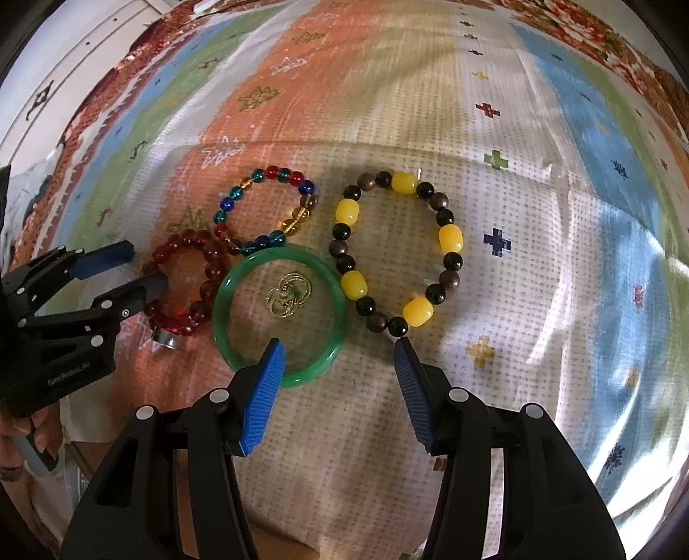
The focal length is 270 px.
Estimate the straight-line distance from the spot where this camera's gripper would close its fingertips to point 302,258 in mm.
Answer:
55

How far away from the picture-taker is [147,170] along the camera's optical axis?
0.18m

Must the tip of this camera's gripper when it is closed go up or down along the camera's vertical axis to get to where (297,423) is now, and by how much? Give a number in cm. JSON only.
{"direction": "down", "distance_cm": 3.3}

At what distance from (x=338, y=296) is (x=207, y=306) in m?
0.08

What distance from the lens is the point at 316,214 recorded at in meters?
0.14

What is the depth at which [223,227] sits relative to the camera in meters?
0.15

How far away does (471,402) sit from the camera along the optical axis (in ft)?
0.23

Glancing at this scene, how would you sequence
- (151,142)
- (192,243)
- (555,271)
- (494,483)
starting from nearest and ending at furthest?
(494,483) → (555,271) → (192,243) → (151,142)

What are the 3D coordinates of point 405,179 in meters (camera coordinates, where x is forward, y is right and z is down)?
(0.133, 0.033, -0.055)

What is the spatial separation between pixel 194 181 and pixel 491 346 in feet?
0.73

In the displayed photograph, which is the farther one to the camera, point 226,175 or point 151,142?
point 151,142

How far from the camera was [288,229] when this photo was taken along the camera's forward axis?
14.3cm

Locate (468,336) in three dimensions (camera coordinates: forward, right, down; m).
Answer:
(0.115, 0.060, 0.026)

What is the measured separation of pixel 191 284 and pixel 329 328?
9.3 centimetres

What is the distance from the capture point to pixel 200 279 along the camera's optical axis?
0.15 m

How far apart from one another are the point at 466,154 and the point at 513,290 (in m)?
0.09

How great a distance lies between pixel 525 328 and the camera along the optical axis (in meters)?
0.11

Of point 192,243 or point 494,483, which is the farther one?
point 192,243

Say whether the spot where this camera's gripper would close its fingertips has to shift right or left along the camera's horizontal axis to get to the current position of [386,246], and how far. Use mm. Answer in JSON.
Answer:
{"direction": "right", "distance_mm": 21}

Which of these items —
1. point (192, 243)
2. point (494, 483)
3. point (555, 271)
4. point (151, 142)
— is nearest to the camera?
point (494, 483)

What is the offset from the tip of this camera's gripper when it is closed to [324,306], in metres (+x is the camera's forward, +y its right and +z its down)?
(0.003, -0.010, -0.024)

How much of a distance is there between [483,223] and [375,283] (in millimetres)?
68

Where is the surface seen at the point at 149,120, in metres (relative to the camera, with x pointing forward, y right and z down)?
(0.216, -0.242, -0.201)

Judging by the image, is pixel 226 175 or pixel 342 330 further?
pixel 226 175

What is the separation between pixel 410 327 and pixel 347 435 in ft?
0.20

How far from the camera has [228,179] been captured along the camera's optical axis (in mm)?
162

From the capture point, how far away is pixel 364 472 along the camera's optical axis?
10.4 cm
